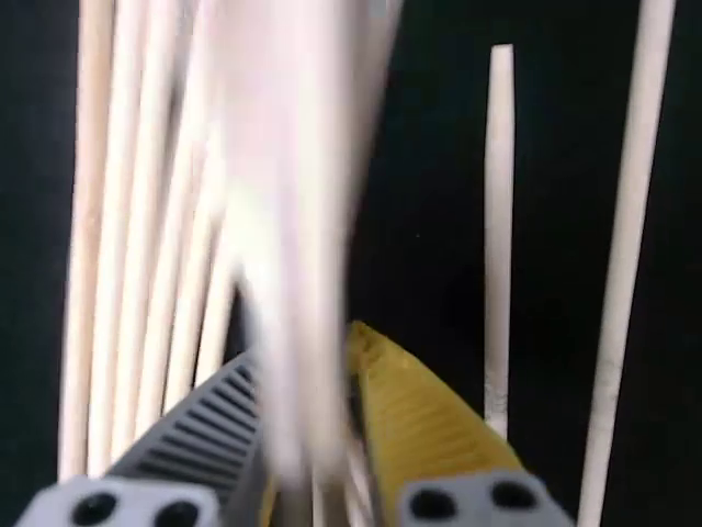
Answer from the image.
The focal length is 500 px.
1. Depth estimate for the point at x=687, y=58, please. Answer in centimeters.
12.1cm
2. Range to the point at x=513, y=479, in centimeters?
7.7cm
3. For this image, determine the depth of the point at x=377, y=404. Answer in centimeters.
10.1cm
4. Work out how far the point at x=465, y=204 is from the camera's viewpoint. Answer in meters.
0.139m
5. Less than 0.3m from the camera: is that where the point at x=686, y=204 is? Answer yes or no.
yes
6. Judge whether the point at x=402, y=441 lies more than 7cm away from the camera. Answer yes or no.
yes
